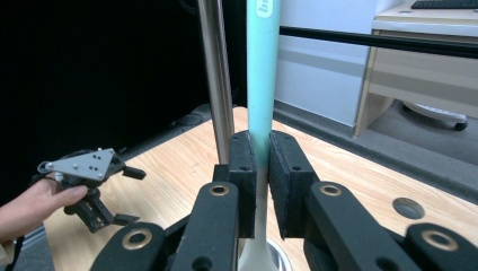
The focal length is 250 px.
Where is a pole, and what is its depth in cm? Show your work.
Position in the image: (218, 73)
Endpoints: (209, 82), (229, 80)
Span in pixels = √((229 - 209)² + (82 - 80)²) = 20 px
Real span ≈ 1.6 cm
Depth = focal length × real span / span in pixels = 250 × 1.6 / 20 = 20.0 cm
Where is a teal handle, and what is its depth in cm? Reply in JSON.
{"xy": [262, 73], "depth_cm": 8.7}
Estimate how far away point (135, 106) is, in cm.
152.1
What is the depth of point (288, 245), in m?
0.401
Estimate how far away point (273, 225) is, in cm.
43.6
